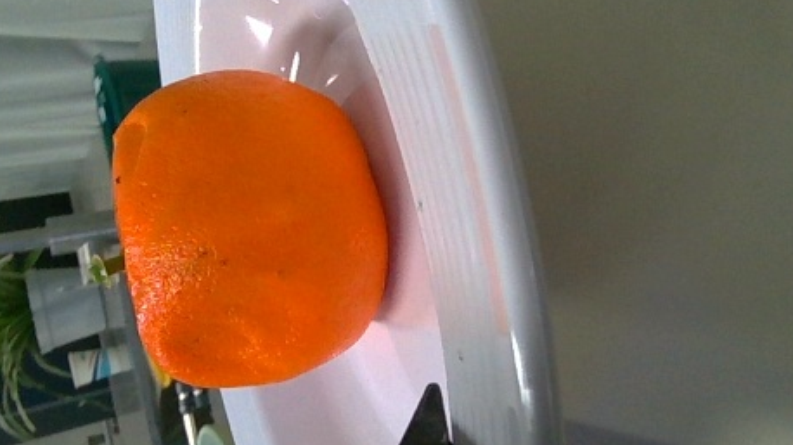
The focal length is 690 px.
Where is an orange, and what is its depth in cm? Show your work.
Location: (251, 219)
Opposite edges: (222, 72), (281, 380)
Span in pixels = sqrt((281 - 222)^2 + (380 - 72)^2) = 314 px
True span: about 6.6 cm
Distance = focal length * true span / span in pixels = 690 * 6.6 / 314 = 14.5 cm
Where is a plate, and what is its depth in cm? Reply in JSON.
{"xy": [364, 19], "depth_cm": 7.9}
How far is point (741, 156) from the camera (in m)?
0.111
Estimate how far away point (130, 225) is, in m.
0.135
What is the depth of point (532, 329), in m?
0.061
